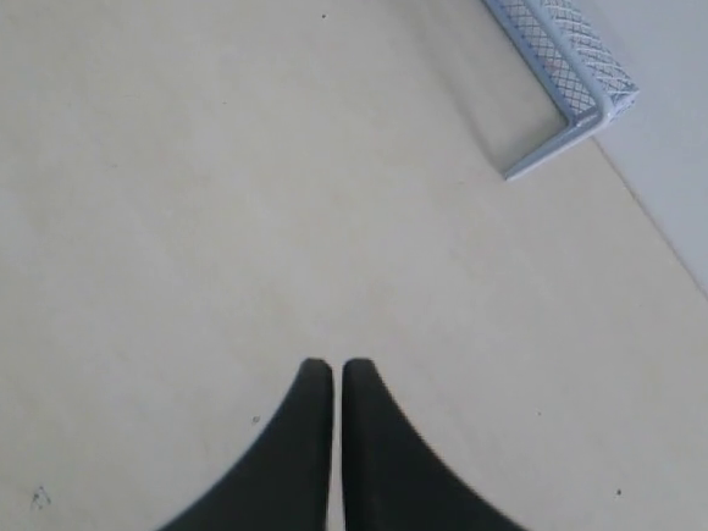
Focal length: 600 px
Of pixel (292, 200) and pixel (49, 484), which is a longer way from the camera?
pixel (292, 200)
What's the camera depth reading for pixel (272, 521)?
6.6 centimetres
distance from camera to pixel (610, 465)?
45.0 centimetres
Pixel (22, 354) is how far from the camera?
35.9 centimetres
